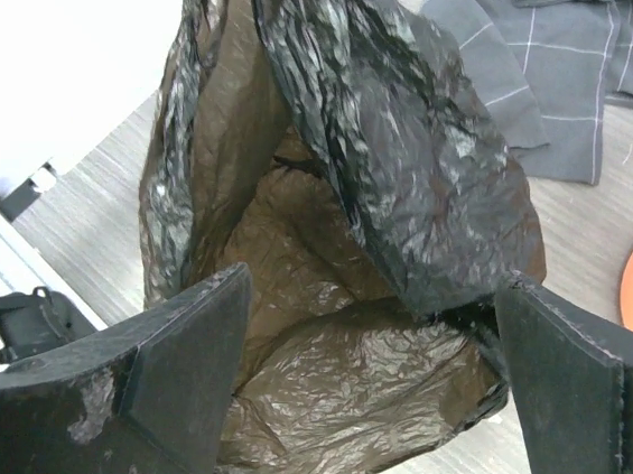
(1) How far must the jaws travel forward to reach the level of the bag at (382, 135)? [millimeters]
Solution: About 73 mm
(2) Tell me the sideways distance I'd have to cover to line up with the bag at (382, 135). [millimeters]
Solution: Right 4 mm
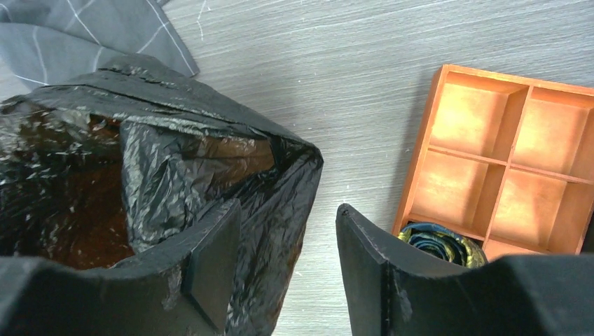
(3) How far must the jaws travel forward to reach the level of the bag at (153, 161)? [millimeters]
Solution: About 33 mm
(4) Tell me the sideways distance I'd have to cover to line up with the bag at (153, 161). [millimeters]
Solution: Left 76 mm
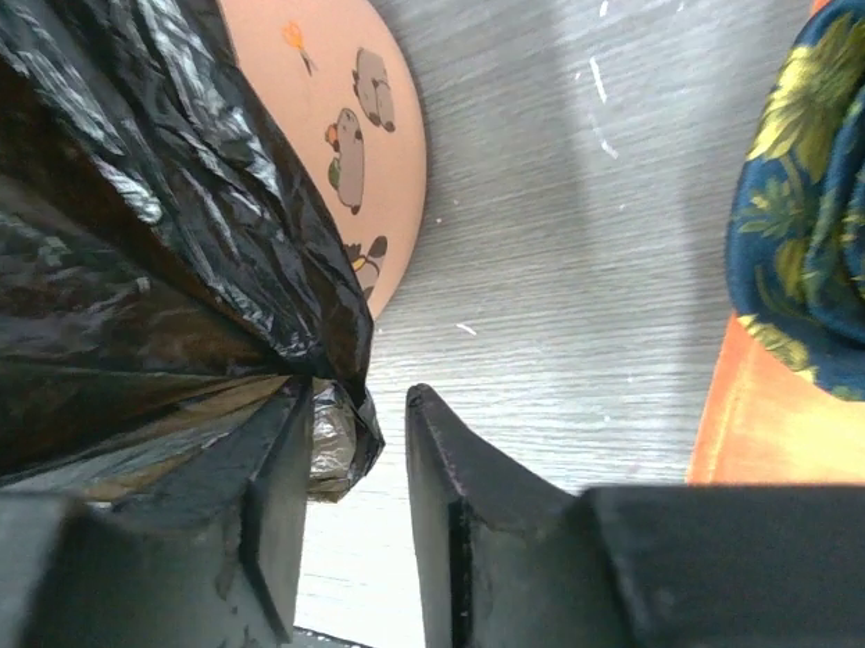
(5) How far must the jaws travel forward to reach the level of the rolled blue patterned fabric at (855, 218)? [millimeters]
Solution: About 43 mm
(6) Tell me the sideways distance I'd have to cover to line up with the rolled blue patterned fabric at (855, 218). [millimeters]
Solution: Right 136 mm
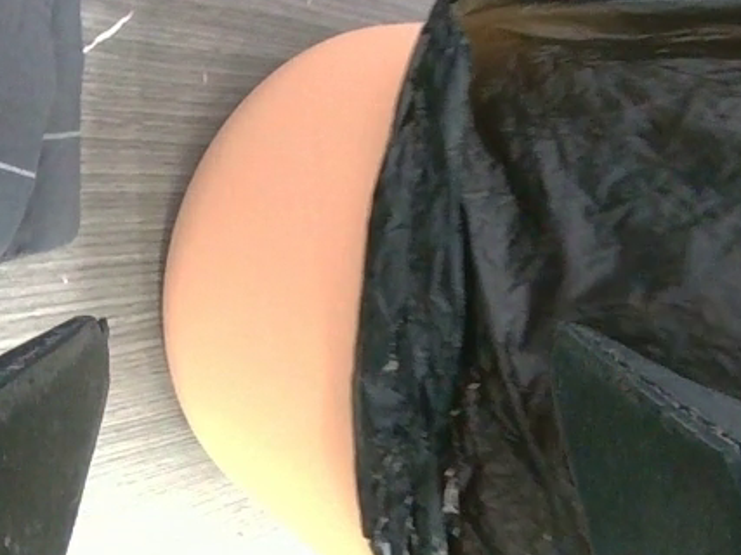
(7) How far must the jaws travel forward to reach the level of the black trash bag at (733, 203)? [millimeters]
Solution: About 13 mm
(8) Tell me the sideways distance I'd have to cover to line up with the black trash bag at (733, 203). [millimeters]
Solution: Right 76 mm
